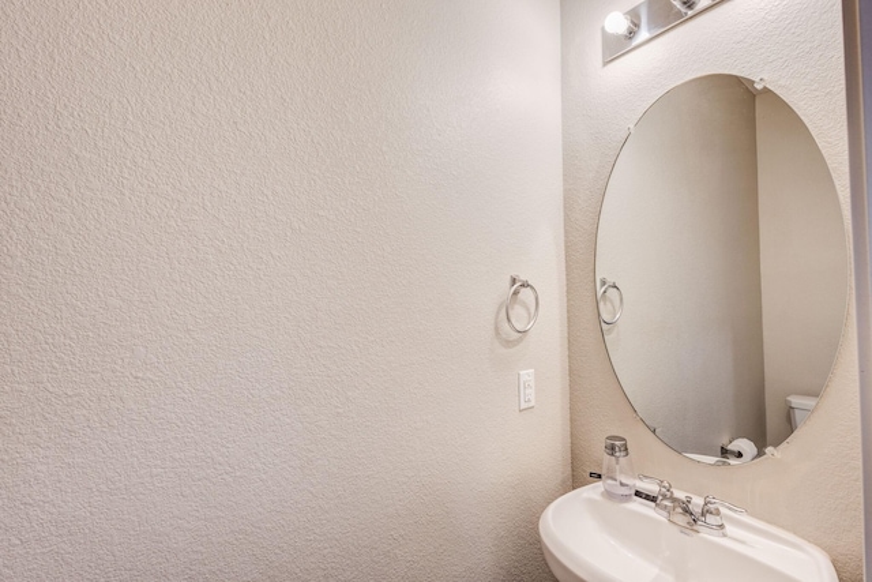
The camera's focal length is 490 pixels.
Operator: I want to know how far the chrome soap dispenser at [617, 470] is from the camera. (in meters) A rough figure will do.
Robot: 1.27m
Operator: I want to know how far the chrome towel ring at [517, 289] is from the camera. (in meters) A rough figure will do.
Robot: 1.35m
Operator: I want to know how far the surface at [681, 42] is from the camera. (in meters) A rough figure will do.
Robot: 1.24m
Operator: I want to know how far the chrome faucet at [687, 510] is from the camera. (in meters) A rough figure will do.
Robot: 1.12m
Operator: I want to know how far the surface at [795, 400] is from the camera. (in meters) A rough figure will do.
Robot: 1.05m
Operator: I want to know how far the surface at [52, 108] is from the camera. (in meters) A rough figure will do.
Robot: 0.81m
